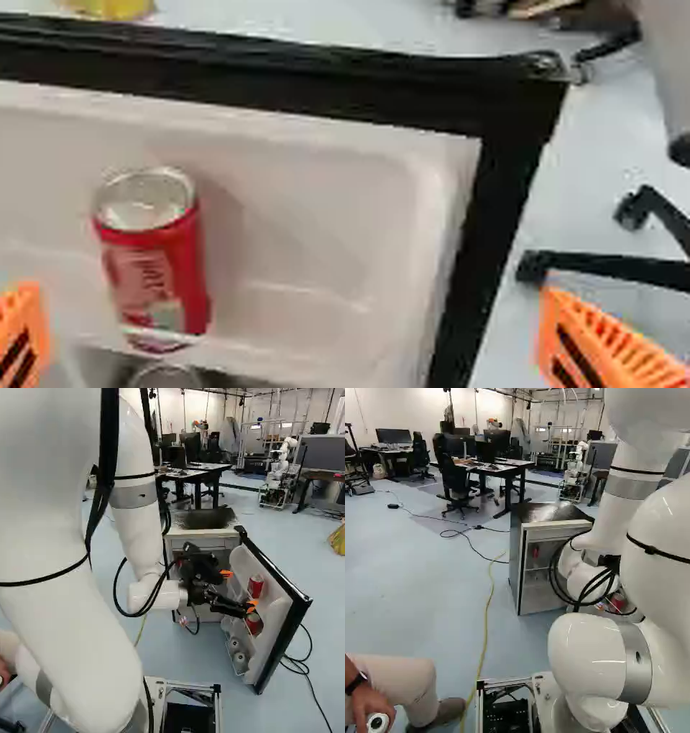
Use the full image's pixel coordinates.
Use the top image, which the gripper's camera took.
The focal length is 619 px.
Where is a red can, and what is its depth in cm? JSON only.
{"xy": [152, 253], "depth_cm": 33.1}
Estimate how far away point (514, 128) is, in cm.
28.9
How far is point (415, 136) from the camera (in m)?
0.299
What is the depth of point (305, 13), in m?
2.308
